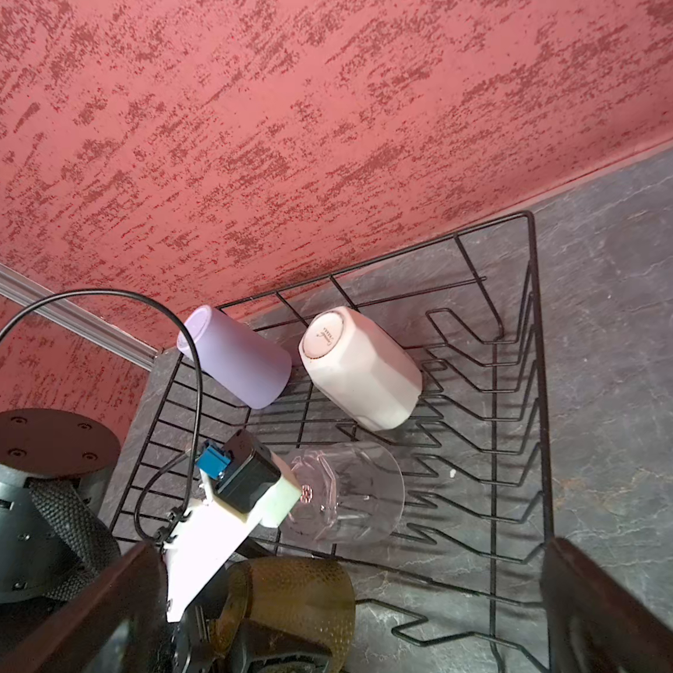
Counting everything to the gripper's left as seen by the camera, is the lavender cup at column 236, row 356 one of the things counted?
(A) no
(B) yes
B
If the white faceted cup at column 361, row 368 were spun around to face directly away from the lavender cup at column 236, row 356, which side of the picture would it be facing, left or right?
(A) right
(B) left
A
